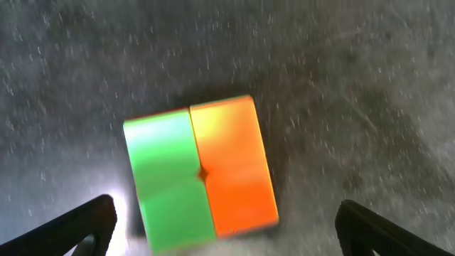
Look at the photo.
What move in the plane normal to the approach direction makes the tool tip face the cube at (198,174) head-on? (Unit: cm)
left 1.3 centimeters, up 0.4 centimeters
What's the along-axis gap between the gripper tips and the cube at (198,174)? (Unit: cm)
1.3 centimeters
